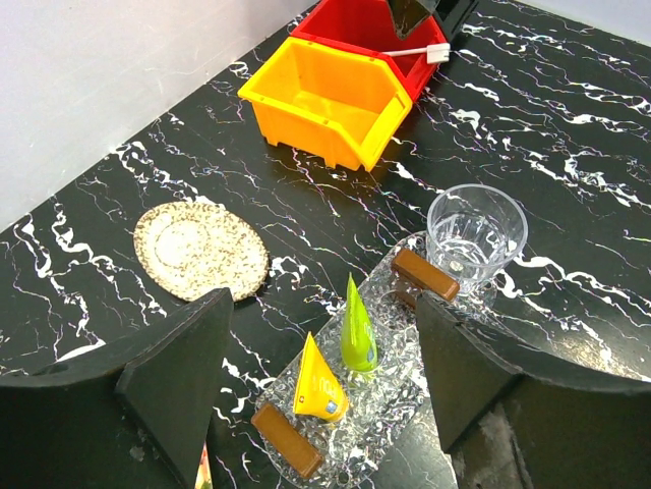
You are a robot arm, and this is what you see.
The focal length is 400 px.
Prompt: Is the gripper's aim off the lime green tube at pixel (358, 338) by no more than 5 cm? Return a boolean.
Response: false

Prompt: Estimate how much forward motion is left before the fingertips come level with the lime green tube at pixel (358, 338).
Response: The lime green tube at pixel (358, 338) is 0.038 m ahead.

